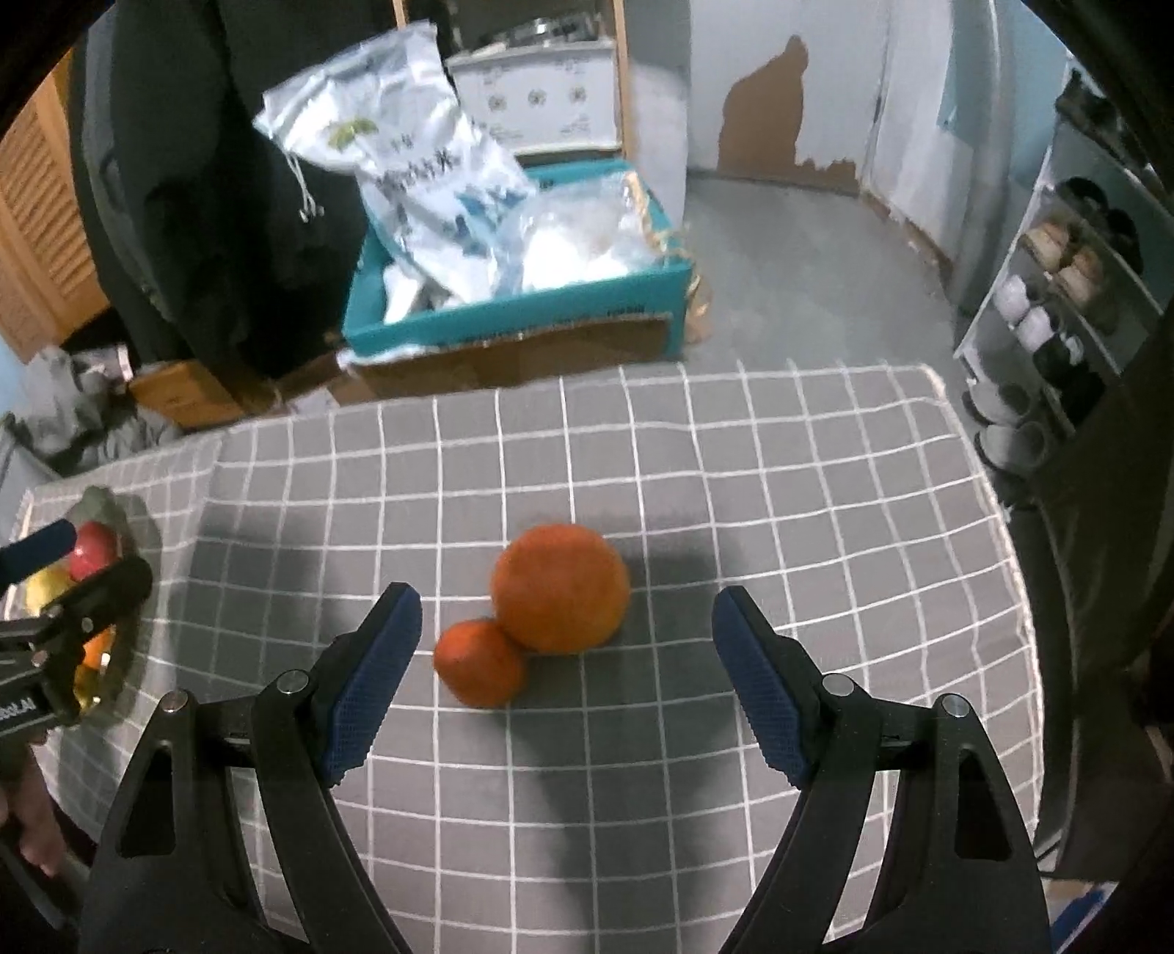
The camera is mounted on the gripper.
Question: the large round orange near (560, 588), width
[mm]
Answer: 65

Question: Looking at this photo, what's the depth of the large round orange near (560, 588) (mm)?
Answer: 196

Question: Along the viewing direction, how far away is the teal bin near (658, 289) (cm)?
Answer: 40.4

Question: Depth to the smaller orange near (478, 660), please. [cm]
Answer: 19.6

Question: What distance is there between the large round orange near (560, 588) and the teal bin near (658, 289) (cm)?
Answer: 32.1

